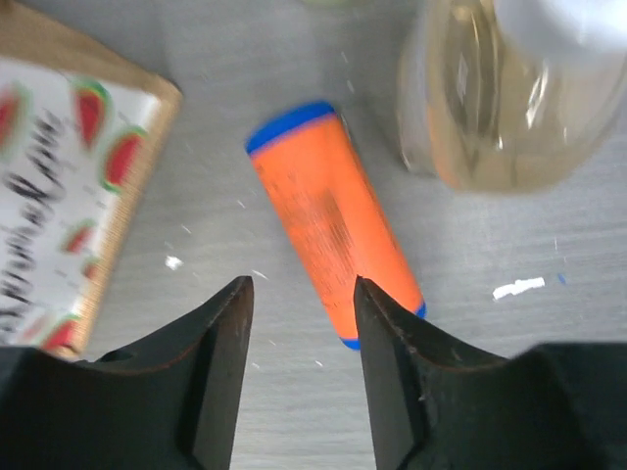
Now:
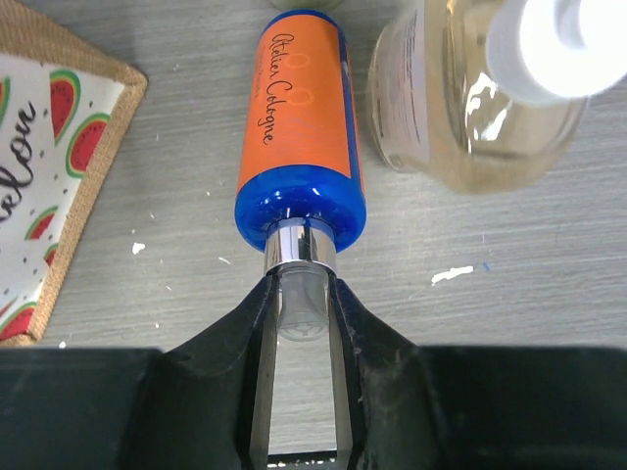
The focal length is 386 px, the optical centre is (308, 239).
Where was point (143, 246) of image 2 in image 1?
[179, 260]
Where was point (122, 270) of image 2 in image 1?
[159, 285]
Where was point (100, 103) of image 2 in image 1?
[131, 115]
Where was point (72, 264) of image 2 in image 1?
[113, 280]
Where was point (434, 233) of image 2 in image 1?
[494, 240]
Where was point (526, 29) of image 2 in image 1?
out of view
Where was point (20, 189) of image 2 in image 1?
[50, 203]
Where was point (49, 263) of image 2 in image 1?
[88, 278]
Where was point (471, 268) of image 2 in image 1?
[542, 281]
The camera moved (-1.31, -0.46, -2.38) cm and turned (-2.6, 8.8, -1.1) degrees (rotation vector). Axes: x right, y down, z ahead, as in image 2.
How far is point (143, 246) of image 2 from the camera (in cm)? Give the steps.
In image 1: (179, 260)
Lens distortion: small
Without the rotation = (179, 260) rotated by (2.6, -8.8, 1.1) degrees = (109, 240)
Parallax in x = 109 - 143 = -34 px
Pixels from centre = 109 - 308 = -199 px
Depth = (focal length × move right - pixels from centre × move ahead) / parallax = (386 × (-1.31) - (-199) × (-2.38)) / (-34) = (-505.66 - 473.62) / (-34) = -979.28 / (-34) = 28.8 cm
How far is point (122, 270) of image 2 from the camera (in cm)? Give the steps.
In image 1: (159, 285)
Lens distortion: small
Without the rotation = (159, 285) rotated by (2.6, -8.8, 1.1) degrees = (86, 266)
Parallax in x = 86 - 122 = -36 px
Pixels from centre = 86 - 308 = -222 px
Depth = (focal length × move right - pixels from centre × move ahead) / parallax = (386 × (-1.31) - (-222) × (-2.38)) / (-36) = (-505.66 - 528.36) / (-36) = -1034.02 / (-36) = 28.7 cm
